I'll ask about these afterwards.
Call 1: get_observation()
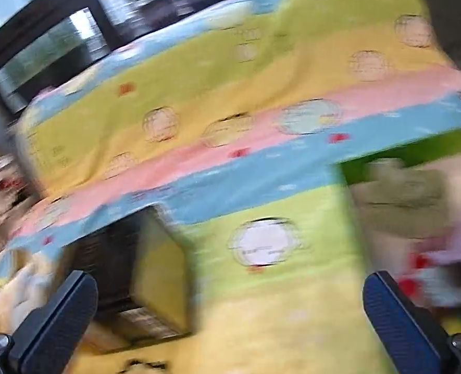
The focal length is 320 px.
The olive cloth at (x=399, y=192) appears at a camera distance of 269 millimeters.
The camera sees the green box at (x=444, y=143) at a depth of 273 millimeters.
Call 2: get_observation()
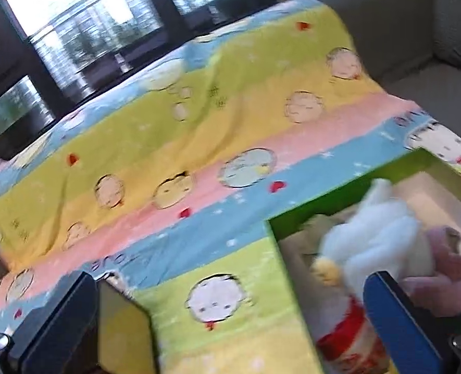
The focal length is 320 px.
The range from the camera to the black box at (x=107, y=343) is 261 millimeters.
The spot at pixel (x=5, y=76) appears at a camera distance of 994 millimeters.
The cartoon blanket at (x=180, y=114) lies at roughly 612 millimeters from the camera.
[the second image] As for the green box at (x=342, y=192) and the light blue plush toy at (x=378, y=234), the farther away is the green box.
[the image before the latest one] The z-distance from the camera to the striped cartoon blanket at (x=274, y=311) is 285 millimeters.
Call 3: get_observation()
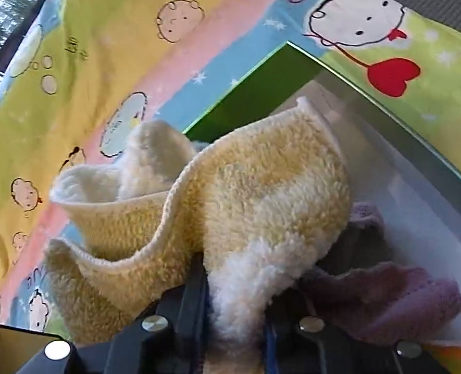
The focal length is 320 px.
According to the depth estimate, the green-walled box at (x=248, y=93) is 185 millimeters from the camera.
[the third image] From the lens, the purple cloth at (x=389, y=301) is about 114 millimeters away.
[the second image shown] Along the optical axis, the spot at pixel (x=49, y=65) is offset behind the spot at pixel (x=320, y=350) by 856 millimeters.
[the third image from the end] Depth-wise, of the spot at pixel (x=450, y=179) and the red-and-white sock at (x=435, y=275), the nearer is the red-and-white sock at (x=435, y=275).
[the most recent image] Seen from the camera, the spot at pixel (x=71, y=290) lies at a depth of 116 millimeters.
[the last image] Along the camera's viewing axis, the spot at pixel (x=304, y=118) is 111 millimeters out.
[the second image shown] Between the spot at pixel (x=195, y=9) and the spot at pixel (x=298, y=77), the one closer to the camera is the spot at pixel (x=298, y=77).
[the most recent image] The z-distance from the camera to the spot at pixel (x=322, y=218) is 97 millimeters.
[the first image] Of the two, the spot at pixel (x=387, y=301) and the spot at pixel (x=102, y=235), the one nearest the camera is the spot at pixel (x=387, y=301).
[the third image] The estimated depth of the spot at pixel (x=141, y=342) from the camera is 70 millimeters.
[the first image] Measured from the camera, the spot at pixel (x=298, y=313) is 274 millimeters away.
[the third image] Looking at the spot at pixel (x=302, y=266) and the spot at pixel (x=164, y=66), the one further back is the spot at pixel (x=164, y=66).
